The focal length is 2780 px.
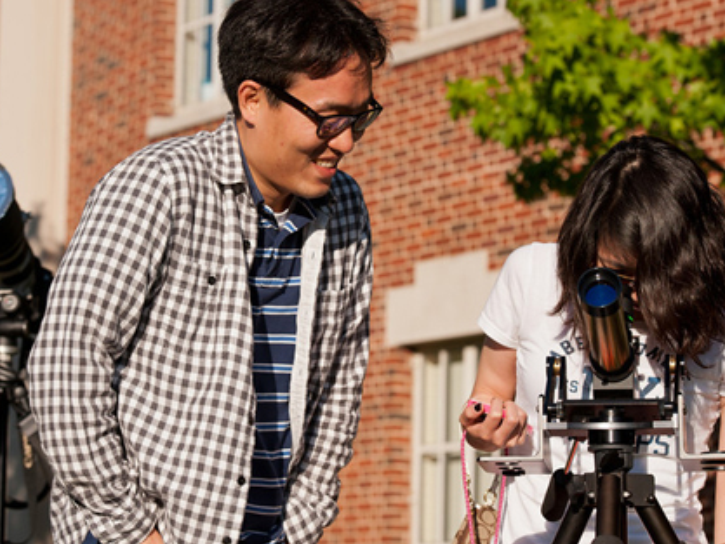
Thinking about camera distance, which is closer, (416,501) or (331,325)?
(331,325)

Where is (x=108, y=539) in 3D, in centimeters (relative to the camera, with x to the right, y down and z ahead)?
(-44, 46, 477)

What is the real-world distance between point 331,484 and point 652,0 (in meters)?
10.2

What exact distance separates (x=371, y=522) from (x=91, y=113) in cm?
632

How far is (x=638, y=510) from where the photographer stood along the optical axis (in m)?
4.42

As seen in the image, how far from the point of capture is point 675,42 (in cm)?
1132

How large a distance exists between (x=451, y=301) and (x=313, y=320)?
11.8 meters

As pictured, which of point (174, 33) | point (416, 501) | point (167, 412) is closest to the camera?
point (167, 412)

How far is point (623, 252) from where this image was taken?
15.8 feet

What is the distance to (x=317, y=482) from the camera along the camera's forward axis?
5.25m

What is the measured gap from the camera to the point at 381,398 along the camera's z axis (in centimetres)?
1782

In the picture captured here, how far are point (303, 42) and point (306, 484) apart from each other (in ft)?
2.82

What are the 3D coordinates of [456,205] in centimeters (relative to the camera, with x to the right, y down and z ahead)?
(57, -40, 1693)

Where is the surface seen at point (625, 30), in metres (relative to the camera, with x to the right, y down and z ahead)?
(1.04, -0.96, 11.00)

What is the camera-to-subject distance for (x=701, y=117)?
10607 millimetres

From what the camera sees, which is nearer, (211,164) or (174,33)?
(211,164)

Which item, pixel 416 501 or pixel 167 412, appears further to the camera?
pixel 416 501

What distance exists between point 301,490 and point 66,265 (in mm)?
671

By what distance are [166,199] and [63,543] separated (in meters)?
0.64

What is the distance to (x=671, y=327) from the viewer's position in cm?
475

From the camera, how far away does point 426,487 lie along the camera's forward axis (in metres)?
17.6

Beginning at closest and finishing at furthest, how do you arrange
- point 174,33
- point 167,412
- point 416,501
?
point 167,412 → point 416,501 → point 174,33

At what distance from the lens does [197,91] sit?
21843 mm
